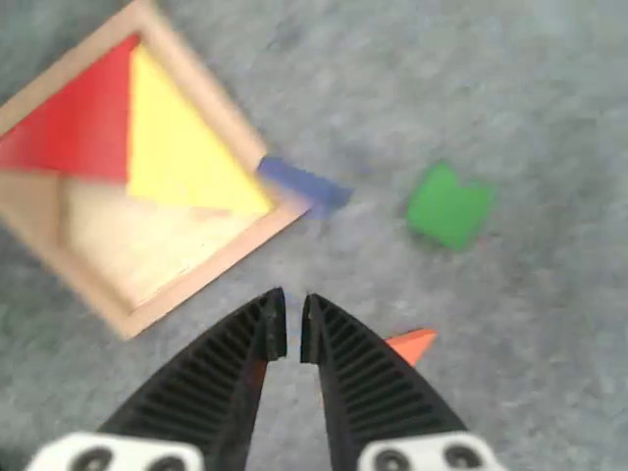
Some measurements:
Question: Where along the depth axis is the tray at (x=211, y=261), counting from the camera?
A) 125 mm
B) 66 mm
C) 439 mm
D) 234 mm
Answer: D)

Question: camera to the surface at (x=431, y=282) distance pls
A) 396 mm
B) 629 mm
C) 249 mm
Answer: C)

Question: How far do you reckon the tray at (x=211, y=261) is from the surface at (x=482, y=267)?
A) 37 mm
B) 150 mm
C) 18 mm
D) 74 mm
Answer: B)

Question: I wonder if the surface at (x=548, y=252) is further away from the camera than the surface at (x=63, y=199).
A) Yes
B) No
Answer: A)

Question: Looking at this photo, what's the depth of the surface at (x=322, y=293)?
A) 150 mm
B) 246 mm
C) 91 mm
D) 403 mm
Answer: B)

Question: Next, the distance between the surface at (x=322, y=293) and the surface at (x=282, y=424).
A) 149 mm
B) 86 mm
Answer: B)

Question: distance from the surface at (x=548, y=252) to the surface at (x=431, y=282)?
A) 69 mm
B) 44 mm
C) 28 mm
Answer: A)

